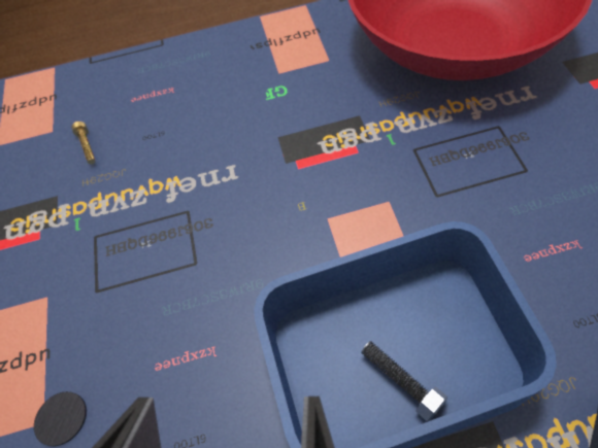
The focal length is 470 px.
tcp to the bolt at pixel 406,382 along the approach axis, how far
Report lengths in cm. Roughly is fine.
I'd say 8 cm.
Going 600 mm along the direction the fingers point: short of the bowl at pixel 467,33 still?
No
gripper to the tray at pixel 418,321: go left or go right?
right
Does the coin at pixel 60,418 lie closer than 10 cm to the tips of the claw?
No
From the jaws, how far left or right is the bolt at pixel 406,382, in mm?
59 mm to the right.
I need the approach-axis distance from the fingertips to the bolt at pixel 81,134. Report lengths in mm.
The bolt at pixel 81,134: 226 mm.
